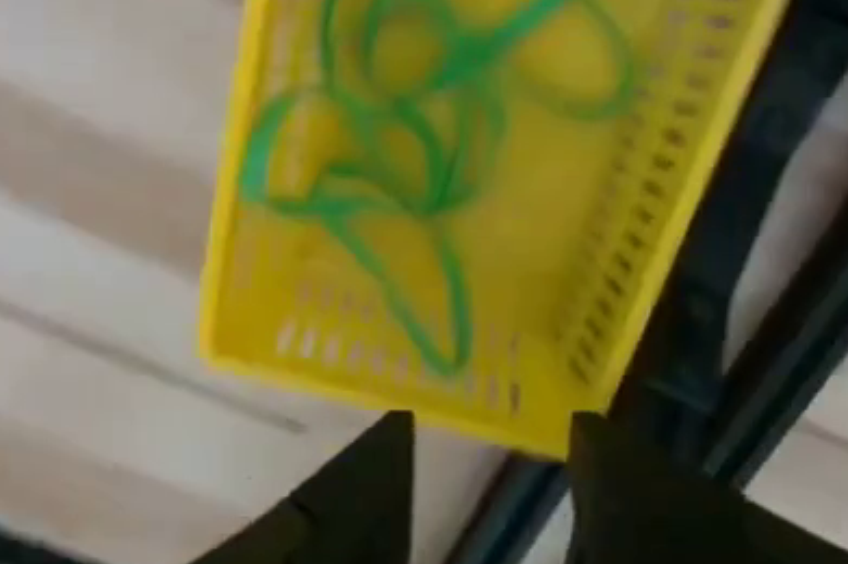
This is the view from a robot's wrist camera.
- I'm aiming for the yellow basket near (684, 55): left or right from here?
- Confirmed: right.
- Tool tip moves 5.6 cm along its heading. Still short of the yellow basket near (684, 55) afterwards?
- yes
